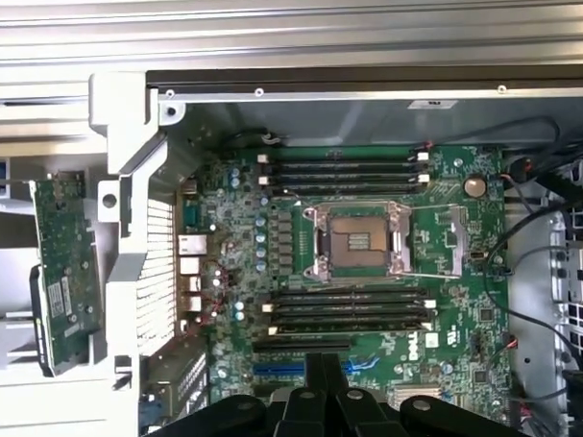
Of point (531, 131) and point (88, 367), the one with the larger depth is point (88, 367).
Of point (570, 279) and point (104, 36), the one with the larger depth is point (104, 36).
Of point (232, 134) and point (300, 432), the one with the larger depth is point (232, 134).
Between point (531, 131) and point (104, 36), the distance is 41.2 centimetres.
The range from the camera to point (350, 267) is 35.4 centimetres.
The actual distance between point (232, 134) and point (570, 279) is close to 29.0 centimetres.
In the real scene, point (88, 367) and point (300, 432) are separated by 36.2 centimetres, point to point.
